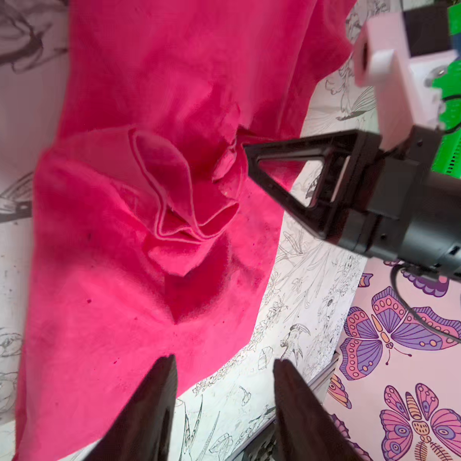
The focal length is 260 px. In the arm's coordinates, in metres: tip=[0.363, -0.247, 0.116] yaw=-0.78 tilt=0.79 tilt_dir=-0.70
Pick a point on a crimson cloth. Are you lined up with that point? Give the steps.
Crimson cloth: at (157, 224)
Going straight down, the gripper lands at: (137, 288)
Error right in the picture: about 0.011 m
Error up in the picture: about 0.035 m
Picture right, in the arm's axes = (cos(yaw), sin(yaw)) = (cos(-0.78), sin(-0.78)) = (0.711, -0.703)
Picture up, in the arm's axes = (-sin(yaw), cos(yaw)) = (0.703, 0.711)
Move = error right * picture right + error up * picture up = 0.011 * (0.711, -0.703) + 0.035 * (0.703, 0.711) = (0.032, 0.017) m
Goal = tip + move = (0.363, -0.247) + (0.032, 0.017) = (0.395, -0.230) m
Length of the move = sqrt(0.032^2 + 0.017^2) = 0.036 m
Lined up (within 0.02 m)? 0.036 >= 0.02, so no
